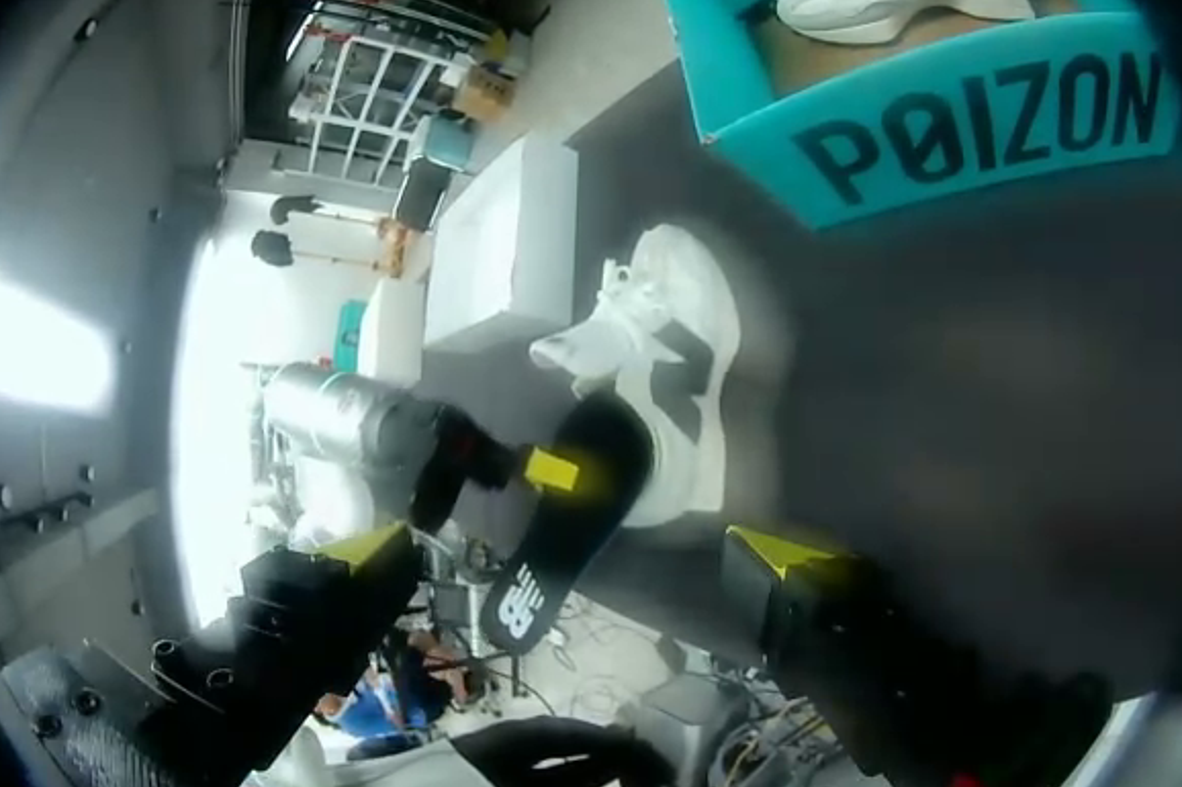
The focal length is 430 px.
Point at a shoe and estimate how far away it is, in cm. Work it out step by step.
Position in the image: (661, 332)
Edge pixels: (603, 272), (723, 490)
Size in pixels = sqrt((723 - 603)**2 + (490 - 272)**2) = 249 px
True size ~ 23.0 cm
Distance from the camera = focal length * true size / size in pixels = 430 * 23.0 / 249 = 39.7 cm
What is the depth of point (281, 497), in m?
1.284
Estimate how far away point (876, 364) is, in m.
0.270
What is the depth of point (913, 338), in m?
0.245
